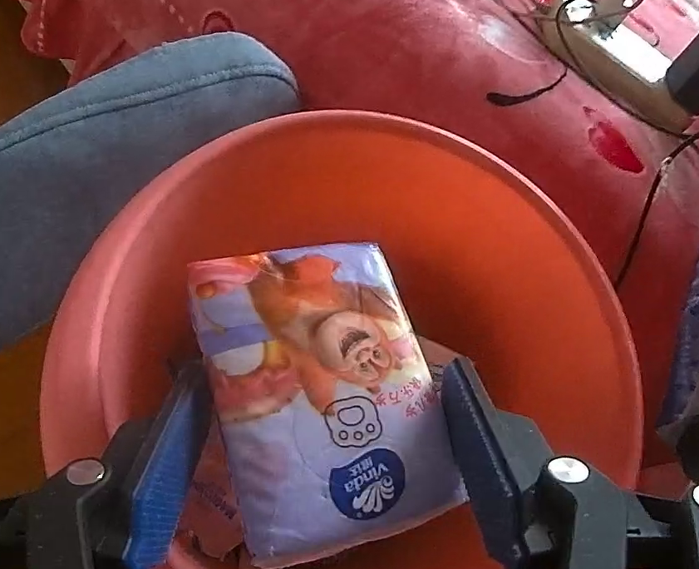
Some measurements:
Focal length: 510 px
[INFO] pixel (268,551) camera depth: 0.092 m
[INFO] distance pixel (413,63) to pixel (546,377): 0.208 m
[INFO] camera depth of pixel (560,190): 0.283 m
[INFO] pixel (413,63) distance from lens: 0.306 m
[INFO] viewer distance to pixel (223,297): 0.115 m
